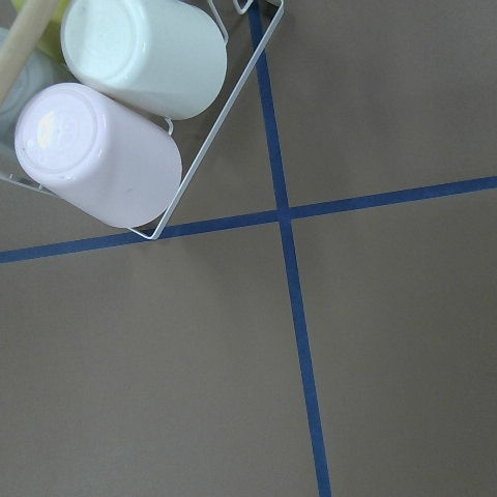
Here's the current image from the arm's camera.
Between the brown paper tabletop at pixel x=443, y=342 and the cream-white plastic cup at pixel x=144, y=51, the one that lies farther from the camera is the brown paper tabletop.
A ruler laid along the pale pink plastic cup at pixel x=95, y=154 would read about 100 mm.
The pale pink plastic cup at pixel x=95, y=154 measures 62 mm across.
